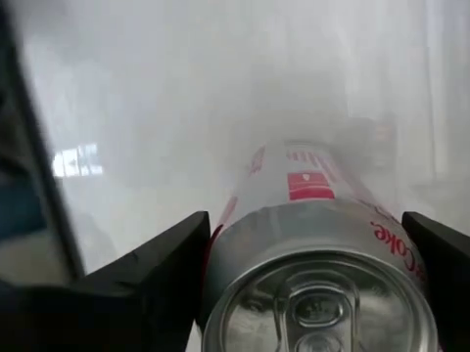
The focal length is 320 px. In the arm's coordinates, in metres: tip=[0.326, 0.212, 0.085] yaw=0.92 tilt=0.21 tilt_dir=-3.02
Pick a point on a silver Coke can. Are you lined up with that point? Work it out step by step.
Silver Coke can: pixel (305, 225)
Going straight down, the gripper lands at: (310, 230)
Error right in the picture ≈ 0.000 m
Error up in the picture ≈ 0.014 m
Picture right, in the arm's axes = (cos(yaw), sin(yaw)) = (cos(0.92), sin(0.92)) = (0.606, 0.796)
Picture up, in the arm's axes = (-sin(yaw), cos(yaw)) = (-0.796, 0.606)
Move = error right × picture right + error up × picture up = 0.000 × (0.606, 0.796) + 0.014 × (-0.796, 0.606) = (-0.011, 0.008) m
Target = tip + move = (0.326, 0.212) + (-0.011, 0.008) = (0.315, 0.220) m
Distance to move = √((-0.011)² + 0.008²) = 0.014 m
Lined up (within 0.02 m)? 0.014 < 0.02, so yes
